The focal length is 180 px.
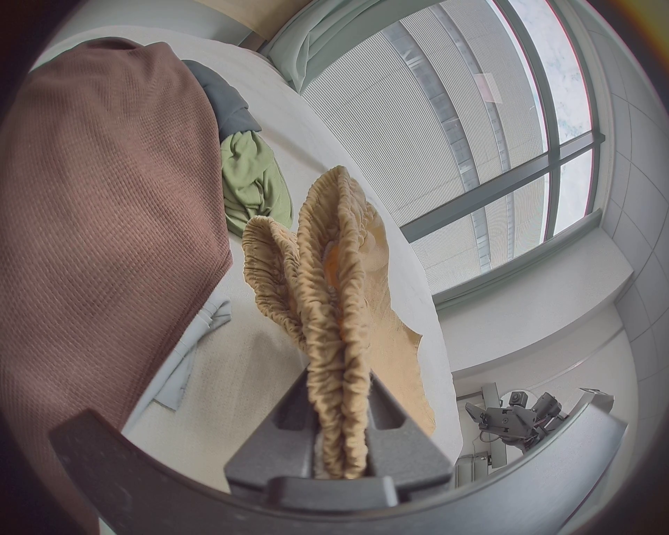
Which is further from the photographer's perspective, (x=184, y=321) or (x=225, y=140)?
(x=225, y=140)

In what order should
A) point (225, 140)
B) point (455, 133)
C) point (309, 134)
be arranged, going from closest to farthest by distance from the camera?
point (225, 140), point (309, 134), point (455, 133)

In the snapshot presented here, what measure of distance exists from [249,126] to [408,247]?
3.976 ft

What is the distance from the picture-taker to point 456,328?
1696 millimetres

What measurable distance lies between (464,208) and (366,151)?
33.99 inches

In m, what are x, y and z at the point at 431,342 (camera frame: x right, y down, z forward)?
(0.394, 0.307, 0.651)

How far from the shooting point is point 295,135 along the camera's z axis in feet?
1.190

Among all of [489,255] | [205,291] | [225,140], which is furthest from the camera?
[489,255]

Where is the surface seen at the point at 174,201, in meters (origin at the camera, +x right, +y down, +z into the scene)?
(-0.105, -0.043, 0.089)

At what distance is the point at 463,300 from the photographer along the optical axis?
1.742 m

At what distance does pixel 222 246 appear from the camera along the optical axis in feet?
0.427

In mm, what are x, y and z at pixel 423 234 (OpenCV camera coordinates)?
(721, -269, 1369)

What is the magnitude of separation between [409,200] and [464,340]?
1563mm

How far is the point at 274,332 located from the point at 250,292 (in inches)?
1.64

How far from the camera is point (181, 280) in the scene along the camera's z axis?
0.087 metres

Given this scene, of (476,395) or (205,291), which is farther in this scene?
(476,395)

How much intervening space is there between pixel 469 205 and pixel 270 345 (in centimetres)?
157.7

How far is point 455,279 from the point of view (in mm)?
1777

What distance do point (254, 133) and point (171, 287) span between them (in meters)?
0.199

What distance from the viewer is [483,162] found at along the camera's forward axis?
0.968 metres

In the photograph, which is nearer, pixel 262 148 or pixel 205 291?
pixel 205 291

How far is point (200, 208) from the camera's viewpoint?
0.115 m

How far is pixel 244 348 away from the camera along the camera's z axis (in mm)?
125
